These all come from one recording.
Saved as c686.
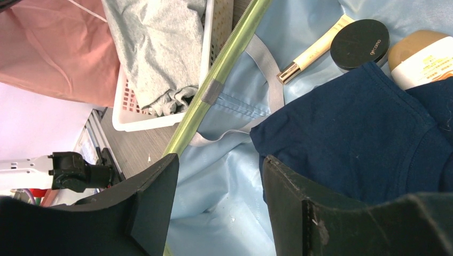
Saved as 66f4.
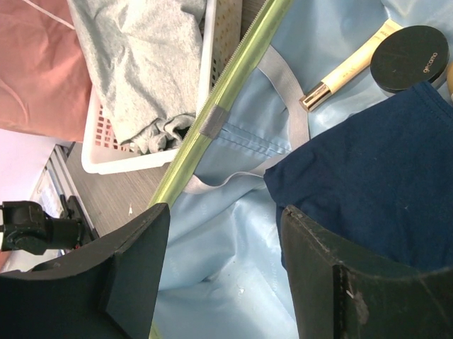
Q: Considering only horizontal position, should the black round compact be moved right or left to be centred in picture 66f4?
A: left
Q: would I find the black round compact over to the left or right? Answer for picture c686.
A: right
